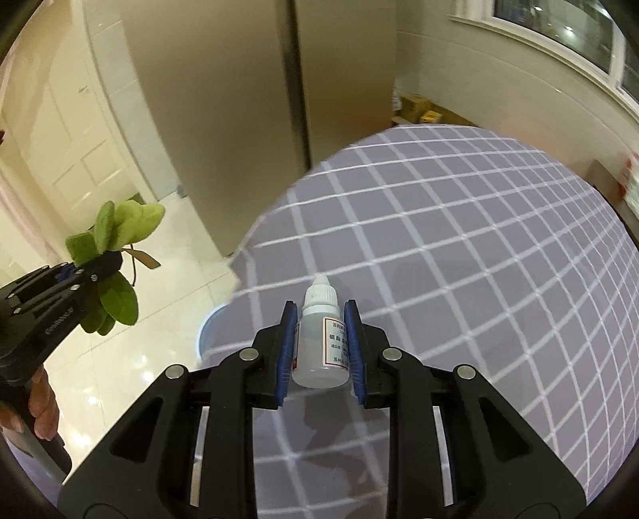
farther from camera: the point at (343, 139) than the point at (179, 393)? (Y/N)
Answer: Y.
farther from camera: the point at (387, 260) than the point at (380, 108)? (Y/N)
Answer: N.
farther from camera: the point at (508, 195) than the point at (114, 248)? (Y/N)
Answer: Y.
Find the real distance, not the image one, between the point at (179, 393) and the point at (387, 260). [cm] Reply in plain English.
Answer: It's about 13.9 cm.
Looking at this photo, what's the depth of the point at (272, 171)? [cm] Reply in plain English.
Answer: The depth is 85.1 cm.
